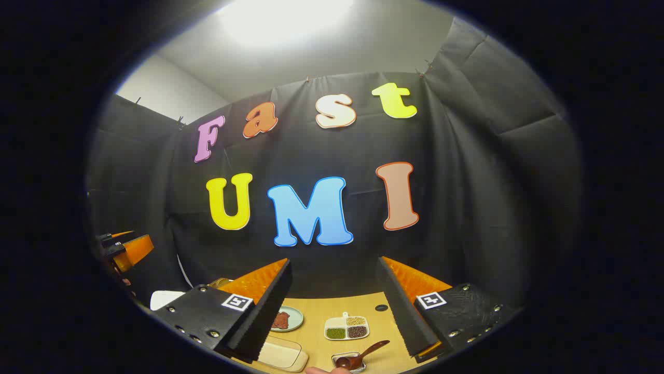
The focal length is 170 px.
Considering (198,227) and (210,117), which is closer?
(198,227)

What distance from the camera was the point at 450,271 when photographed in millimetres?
520

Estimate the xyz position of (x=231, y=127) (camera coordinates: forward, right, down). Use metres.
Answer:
(0.760, -0.584, -0.409)

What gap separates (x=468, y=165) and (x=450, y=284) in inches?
24.27

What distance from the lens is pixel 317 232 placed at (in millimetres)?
645

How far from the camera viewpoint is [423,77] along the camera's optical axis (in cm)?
68.4

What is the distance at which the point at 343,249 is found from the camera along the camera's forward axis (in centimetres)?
63.1

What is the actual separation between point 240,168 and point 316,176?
0.387m

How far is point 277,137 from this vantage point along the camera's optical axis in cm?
72.4

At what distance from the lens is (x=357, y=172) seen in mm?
661

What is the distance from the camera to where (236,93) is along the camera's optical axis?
1.713 m

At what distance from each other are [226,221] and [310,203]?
0.448m

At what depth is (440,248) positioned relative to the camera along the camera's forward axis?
0.577 metres

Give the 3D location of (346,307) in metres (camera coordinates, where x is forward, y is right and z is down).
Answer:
(0.541, 0.060, 0.570)

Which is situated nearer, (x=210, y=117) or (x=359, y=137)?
(x=359, y=137)

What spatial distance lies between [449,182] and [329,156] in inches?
21.09

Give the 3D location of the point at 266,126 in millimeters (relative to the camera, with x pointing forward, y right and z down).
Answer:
(737, -333, -366)

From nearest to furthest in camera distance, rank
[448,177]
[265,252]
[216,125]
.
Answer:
[448,177] < [265,252] < [216,125]

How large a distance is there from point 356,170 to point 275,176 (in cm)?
35.1

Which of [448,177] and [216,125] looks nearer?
[448,177]

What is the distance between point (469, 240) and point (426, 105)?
2.472ft

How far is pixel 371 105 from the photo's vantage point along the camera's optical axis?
0.711m

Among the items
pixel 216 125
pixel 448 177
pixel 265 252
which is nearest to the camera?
pixel 448 177
